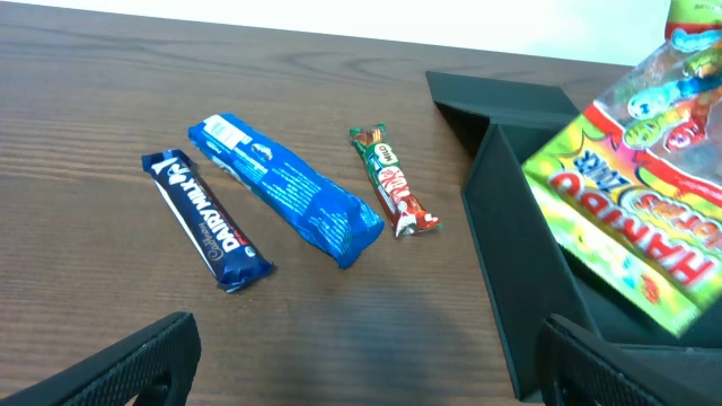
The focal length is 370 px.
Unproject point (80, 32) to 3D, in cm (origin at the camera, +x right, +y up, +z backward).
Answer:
(-36.5, 22.1, -46.7)

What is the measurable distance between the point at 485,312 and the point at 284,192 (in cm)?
16.7

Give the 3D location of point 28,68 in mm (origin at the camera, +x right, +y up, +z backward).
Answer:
(-366, 148, -396)

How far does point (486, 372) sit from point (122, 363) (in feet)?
0.703

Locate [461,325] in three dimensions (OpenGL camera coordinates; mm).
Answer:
(66, -83, -248)

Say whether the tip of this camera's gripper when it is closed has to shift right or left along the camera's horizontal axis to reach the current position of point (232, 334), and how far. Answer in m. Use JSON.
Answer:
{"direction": "left", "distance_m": 0.080}

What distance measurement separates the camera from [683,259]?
0.201 meters

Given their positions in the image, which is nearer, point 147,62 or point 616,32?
point 147,62

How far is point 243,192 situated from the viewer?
307mm

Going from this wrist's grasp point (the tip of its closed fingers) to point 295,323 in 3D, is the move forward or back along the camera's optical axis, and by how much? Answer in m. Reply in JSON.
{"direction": "forward", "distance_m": 0.139}

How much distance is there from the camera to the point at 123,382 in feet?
0.223

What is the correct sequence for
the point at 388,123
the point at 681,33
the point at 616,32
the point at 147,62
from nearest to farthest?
the point at 681,33, the point at 388,123, the point at 147,62, the point at 616,32

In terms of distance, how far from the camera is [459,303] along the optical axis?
0.259 m

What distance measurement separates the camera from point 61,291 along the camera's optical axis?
0.751ft

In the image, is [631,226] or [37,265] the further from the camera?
[37,265]

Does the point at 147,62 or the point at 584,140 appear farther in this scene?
the point at 147,62

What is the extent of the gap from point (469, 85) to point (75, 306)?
47.8 centimetres

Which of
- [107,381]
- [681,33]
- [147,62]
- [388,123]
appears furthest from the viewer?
[147,62]

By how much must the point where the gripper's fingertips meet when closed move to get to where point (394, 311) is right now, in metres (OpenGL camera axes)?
(0.022, -0.040, -0.153)

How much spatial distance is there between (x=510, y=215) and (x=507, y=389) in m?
0.110

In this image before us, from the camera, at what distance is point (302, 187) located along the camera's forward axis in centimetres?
26.7

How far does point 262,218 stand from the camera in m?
0.290

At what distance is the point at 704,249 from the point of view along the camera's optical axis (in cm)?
19.6

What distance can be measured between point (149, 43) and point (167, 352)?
0.511 meters

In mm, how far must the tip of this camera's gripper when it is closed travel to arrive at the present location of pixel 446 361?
158

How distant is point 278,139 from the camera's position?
1.193ft

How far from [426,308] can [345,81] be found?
0.315 m
